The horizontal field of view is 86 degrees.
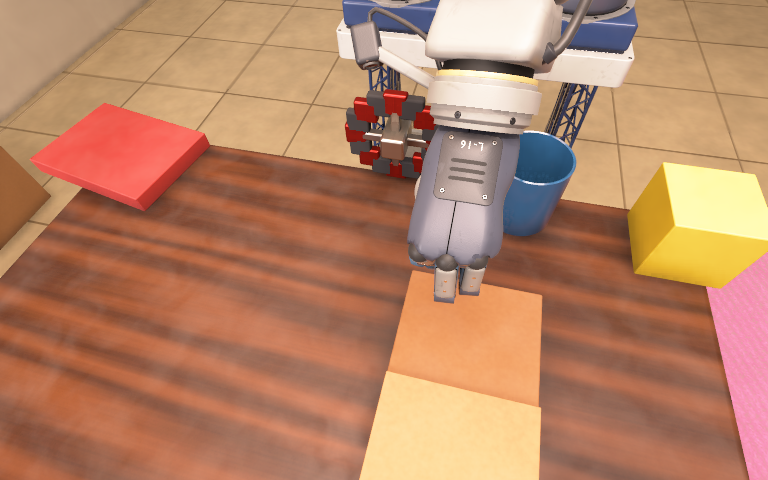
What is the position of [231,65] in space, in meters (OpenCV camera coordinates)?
(-0.797, -0.912, 2.171)

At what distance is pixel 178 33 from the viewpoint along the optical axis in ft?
7.829

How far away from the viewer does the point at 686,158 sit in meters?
1.660

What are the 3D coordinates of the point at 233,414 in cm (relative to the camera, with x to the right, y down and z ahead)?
(-14.4, 16.7, 39.7)

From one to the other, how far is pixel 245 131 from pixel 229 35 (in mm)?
878

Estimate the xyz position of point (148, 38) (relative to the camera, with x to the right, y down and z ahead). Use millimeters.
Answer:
(-1340, -1147, 2365)

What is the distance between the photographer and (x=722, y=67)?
2.011m

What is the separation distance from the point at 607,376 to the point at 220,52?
2.437m

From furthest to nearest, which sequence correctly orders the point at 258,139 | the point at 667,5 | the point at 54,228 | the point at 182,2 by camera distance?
the point at 182,2
the point at 667,5
the point at 258,139
the point at 54,228

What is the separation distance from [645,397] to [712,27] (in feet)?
8.869

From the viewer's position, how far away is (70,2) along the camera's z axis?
85.33 inches

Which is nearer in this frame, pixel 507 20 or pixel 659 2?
pixel 507 20

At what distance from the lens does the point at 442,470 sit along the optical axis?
12.34 inches

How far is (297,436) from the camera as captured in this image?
15.10 inches

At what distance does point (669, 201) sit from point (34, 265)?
72.3 cm

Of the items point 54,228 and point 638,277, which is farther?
point 54,228

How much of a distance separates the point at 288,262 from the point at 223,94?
1820 mm

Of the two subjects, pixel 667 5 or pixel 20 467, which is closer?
pixel 20 467

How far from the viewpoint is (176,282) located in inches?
19.13

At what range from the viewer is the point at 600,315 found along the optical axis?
44.3 cm

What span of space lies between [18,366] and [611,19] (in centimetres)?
83.8

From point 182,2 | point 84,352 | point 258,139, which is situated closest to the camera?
point 84,352

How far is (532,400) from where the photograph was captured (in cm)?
34.7
